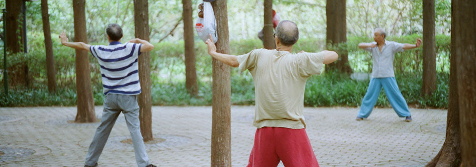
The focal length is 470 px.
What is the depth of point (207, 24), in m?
4.539
